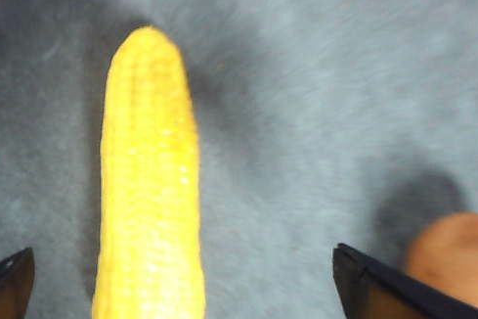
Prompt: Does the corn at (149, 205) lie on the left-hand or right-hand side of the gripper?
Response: The corn at (149, 205)? left.

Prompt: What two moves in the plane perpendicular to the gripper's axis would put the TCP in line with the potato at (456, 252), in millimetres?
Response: The gripper should go 109mm right and 22mm down.

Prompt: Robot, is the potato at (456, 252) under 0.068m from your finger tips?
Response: no

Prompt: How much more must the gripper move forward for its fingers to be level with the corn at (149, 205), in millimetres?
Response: Around 39mm forward.

